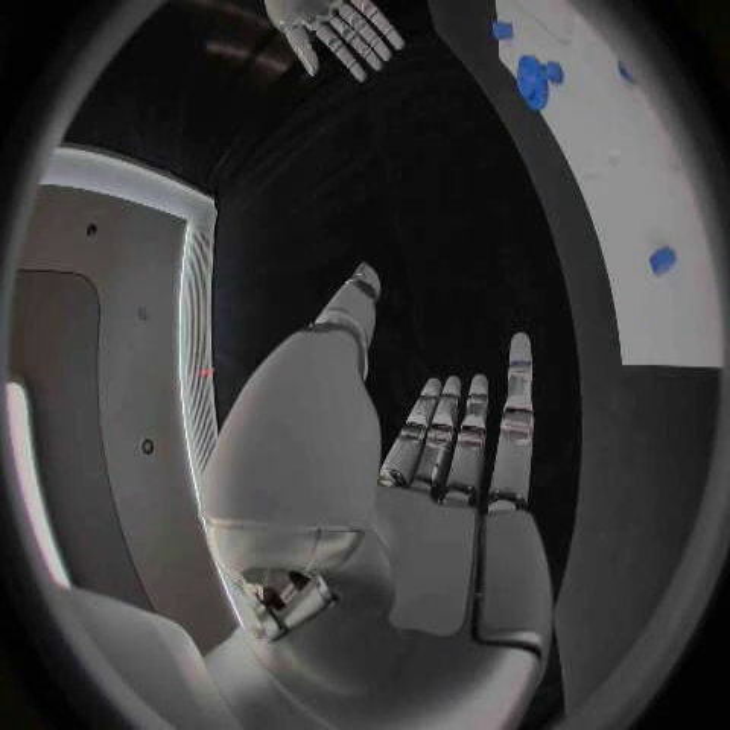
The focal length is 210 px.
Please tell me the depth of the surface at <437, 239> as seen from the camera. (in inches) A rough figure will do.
I'd say 22 in.
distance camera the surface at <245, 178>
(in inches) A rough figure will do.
Looks like 43 in.
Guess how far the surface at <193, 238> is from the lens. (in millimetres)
Its depth is about 1154 mm.
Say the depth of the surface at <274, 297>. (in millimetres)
Looks like 888 mm.
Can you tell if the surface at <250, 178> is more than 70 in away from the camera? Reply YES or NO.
NO.
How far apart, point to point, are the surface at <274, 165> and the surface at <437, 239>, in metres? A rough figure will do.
It's about 1.06 m.
